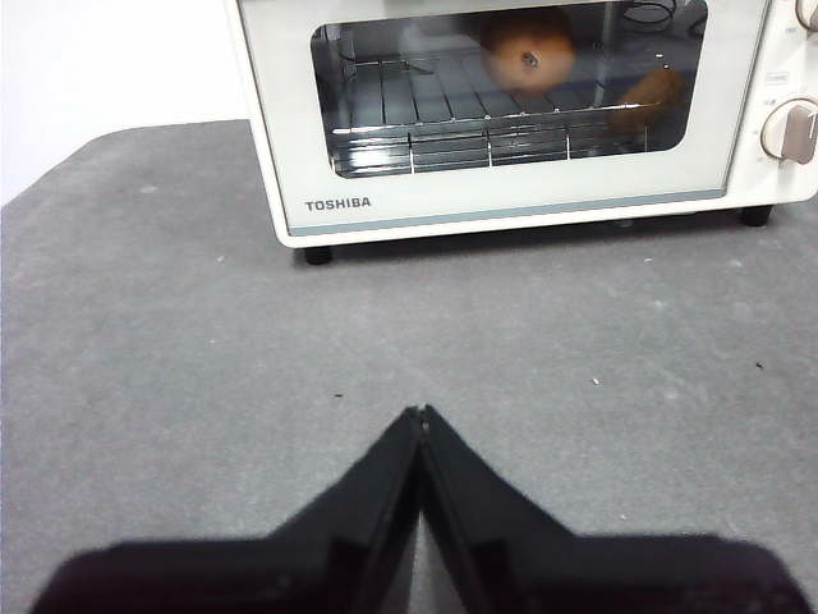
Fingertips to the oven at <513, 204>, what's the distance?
around 11.1 in
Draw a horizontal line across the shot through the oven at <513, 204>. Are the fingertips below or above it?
below
